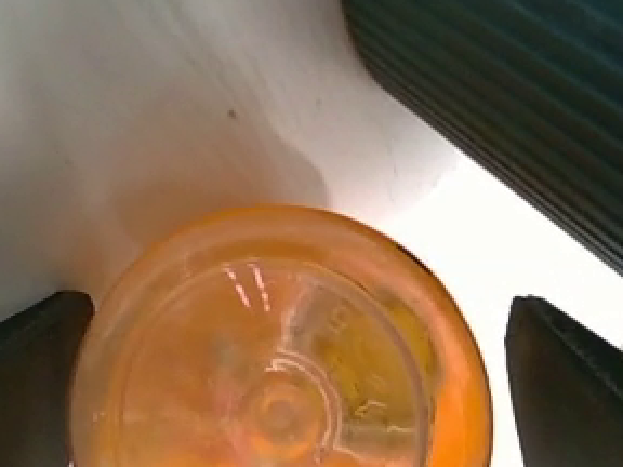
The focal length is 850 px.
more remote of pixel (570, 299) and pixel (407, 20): pixel (570, 299)
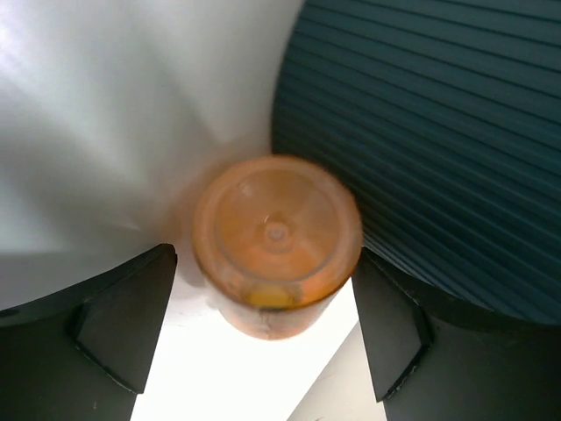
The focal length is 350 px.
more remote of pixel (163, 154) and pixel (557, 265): pixel (163, 154)
